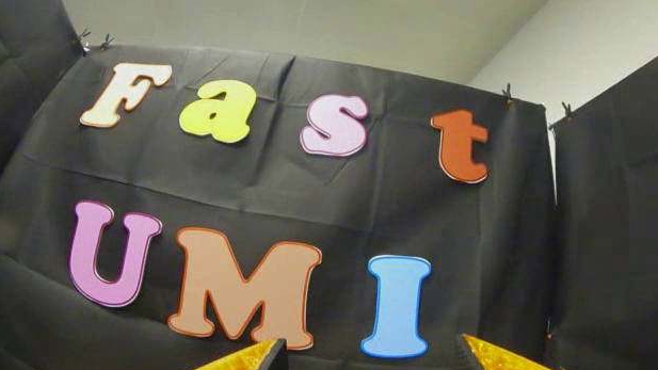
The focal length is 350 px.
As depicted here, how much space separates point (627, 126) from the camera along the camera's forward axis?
33.02 inches

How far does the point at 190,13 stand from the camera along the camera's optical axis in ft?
8.437

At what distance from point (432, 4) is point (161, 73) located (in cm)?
227.9

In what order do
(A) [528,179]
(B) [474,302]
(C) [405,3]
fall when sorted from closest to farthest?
(B) [474,302], (A) [528,179], (C) [405,3]

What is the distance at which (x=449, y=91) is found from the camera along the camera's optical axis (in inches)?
48.85

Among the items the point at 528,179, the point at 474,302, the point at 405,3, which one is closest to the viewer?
the point at 474,302

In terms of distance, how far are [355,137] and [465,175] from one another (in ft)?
1.206

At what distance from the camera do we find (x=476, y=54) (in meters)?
2.904

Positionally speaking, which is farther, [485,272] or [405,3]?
[405,3]

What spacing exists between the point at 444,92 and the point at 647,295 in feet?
3.417

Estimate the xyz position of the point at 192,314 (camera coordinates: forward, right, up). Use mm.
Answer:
(737, -331, -335)

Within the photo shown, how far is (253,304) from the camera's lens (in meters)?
0.770

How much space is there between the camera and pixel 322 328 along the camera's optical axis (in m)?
0.773

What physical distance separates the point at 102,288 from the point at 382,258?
0.752m

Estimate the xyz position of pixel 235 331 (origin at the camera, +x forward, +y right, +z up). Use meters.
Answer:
(0.733, -0.226, -0.376)

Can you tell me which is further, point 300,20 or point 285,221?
point 300,20

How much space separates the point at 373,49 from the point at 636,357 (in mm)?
3148

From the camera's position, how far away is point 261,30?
2824 millimetres

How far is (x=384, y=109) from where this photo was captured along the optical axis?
3.722 ft

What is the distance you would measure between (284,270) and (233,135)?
467 mm

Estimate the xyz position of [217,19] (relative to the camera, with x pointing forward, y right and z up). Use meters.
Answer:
(2.679, -1.010, 1.654)

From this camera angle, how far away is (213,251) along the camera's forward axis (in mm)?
819
